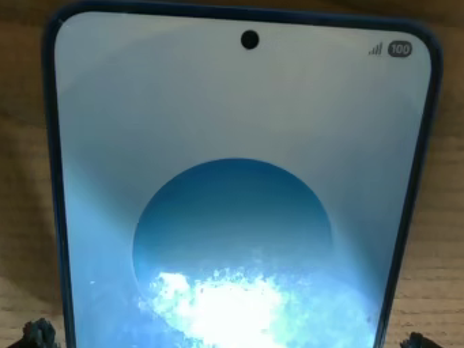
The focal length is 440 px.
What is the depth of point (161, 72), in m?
0.09
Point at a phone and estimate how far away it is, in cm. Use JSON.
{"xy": [240, 116], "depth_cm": 9.0}
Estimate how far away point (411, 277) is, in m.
0.11
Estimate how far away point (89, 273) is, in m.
0.10
